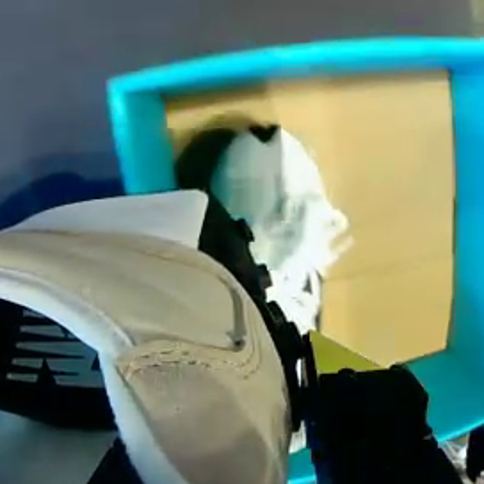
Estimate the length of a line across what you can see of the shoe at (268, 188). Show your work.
True size ≈ 13.3 cm
Opposite edges: (239, 134), (322, 285)
Size in pixels = √((322 - 239)² + (285 - 134)²) = 172 px
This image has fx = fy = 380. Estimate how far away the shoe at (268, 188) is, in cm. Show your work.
Depth = focal length × true size / size in pixels = 380 × 13.3 / 172 = 29.4 cm
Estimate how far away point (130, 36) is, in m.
0.302
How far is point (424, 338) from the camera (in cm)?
42.5
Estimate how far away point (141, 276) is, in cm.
8.2
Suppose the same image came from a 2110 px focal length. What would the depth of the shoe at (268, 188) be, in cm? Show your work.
Depth = focal length × true size / size in pixels = 2110 × 13.3 / 172 = 163.2 cm
